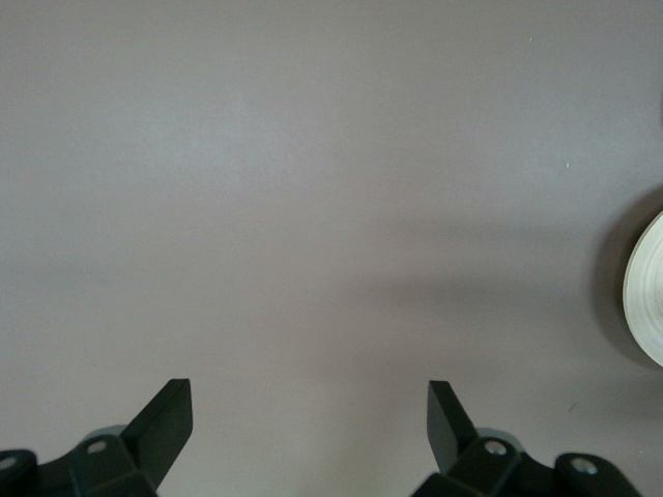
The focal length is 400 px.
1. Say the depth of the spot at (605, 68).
54.6 centimeters.
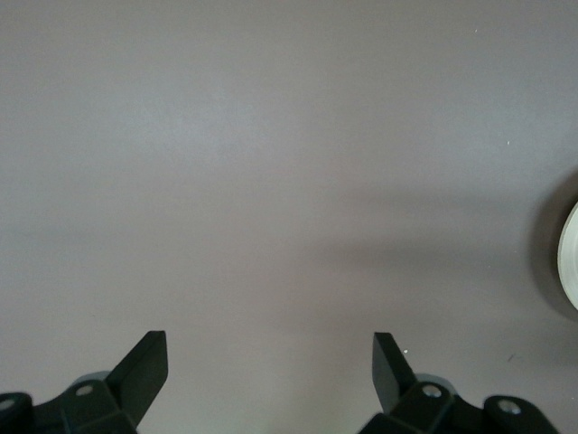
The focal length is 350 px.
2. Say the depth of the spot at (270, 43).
54.7 centimeters.
